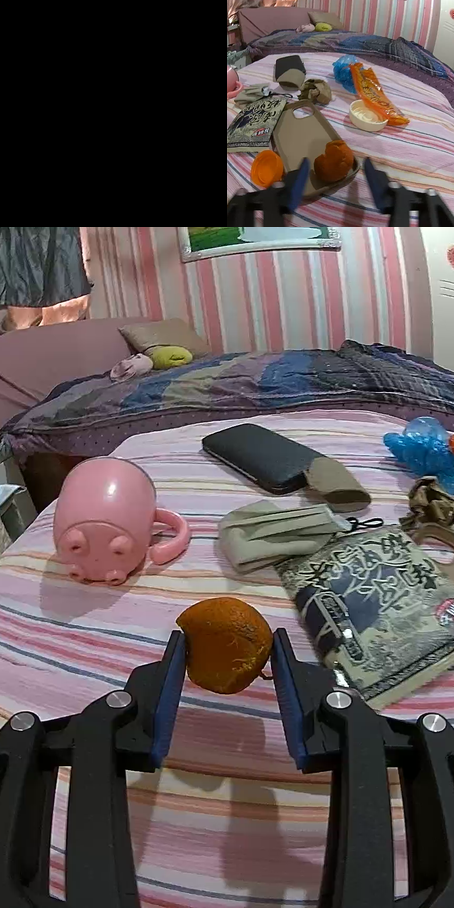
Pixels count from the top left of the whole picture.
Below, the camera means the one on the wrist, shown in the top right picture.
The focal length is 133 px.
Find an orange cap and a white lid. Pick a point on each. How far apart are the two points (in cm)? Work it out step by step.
Orange cap: pixel (266, 169), depth ≈ 12.0 cm
White lid: pixel (366, 117), depth ≈ 19.0 cm
Offset in the image plane ≈ 13.0 cm
Depth offset = 19.0 − 12.0 = 7.0 cm
Distance = √(offset in the image plane² + depth offset²) = √(13.0² + 7.0²) = 14.8 cm
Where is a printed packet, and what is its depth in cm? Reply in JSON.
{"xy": [256, 123], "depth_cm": 16.6}
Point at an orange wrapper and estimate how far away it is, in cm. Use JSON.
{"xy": [375, 98], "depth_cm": 21.9}
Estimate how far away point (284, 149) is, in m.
0.152
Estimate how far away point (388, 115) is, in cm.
18.2
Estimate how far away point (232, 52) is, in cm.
92.0
